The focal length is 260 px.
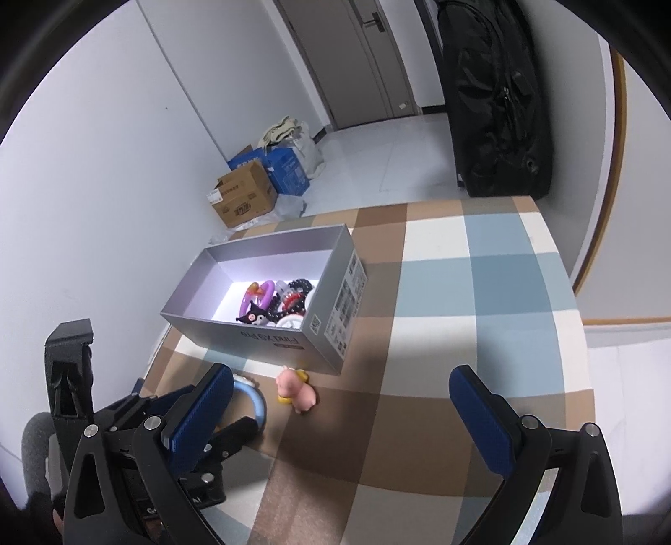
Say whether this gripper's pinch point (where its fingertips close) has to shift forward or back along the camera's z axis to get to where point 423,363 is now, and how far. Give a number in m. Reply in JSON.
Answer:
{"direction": "forward", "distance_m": 0.035}

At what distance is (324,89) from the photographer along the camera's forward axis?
1855 millimetres

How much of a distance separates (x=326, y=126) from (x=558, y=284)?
2593mm

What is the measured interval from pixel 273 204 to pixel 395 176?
0.615 meters

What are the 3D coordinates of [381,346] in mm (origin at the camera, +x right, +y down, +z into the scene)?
(28, 40, 185)

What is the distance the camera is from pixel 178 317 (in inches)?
7.65

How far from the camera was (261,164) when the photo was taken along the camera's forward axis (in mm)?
1092

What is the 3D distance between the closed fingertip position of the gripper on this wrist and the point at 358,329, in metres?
0.074

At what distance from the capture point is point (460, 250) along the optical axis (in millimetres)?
216

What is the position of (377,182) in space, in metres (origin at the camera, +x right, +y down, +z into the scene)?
(0.175, -0.541, 1.207)

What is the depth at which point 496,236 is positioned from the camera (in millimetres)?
209

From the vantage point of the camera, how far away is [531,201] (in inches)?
8.58

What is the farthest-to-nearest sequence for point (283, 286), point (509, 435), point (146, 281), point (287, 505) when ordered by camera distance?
point (146, 281) > point (283, 286) > point (287, 505) > point (509, 435)

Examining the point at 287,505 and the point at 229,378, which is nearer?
the point at 229,378

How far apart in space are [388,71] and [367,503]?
2.522m

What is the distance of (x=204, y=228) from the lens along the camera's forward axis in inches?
42.47

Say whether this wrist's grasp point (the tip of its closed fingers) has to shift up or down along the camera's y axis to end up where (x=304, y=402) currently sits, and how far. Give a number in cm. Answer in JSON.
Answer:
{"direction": "down", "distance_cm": 3.9}

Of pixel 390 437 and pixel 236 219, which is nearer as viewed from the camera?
pixel 390 437

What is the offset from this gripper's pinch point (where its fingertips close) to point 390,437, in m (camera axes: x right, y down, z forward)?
(0.028, 0.054, 0.010)

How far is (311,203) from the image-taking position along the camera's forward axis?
128.5 cm

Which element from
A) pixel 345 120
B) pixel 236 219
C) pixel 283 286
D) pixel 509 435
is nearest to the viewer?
pixel 509 435

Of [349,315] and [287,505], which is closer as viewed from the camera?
[287,505]

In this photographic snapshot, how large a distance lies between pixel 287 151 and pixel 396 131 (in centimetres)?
96.5

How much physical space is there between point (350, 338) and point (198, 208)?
1166mm

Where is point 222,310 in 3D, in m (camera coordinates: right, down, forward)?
(-0.140, 0.022, 0.279)

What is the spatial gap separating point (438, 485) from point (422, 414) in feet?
0.157

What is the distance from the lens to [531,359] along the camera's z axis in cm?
13.3
